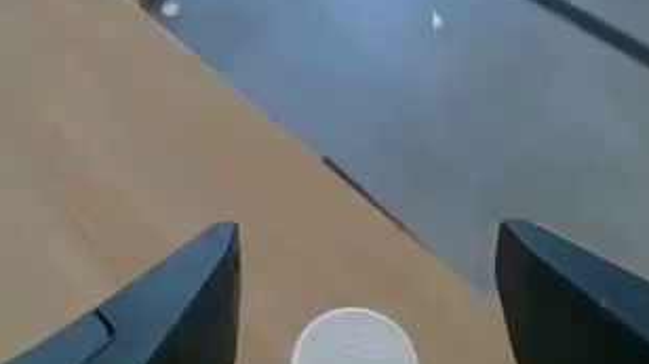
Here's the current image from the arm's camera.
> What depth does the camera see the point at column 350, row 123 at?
Approximately 152.1 cm
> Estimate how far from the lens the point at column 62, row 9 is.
Approximately 29.9 cm
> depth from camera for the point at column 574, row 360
Approximately 8.4 cm
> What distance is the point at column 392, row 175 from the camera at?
Approximately 143.1 cm
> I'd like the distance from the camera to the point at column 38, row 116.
Approximately 26.2 cm
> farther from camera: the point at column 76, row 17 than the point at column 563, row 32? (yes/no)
No
